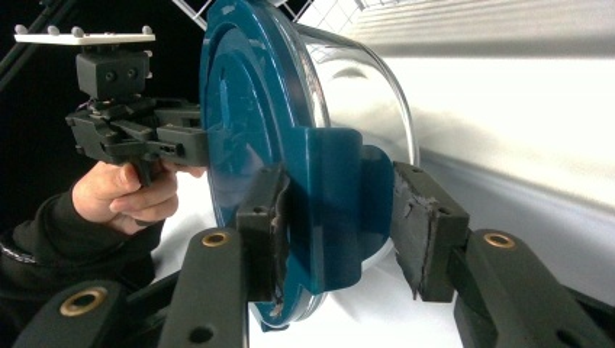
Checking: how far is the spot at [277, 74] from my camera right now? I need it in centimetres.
About 9.4 cm

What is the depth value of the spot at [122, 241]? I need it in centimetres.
About 31.5 cm

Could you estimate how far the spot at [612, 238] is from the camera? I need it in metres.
About 0.136 m

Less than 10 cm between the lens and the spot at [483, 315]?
Yes

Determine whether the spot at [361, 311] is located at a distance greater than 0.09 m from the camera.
Yes

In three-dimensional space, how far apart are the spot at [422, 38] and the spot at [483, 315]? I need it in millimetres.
About 270 mm

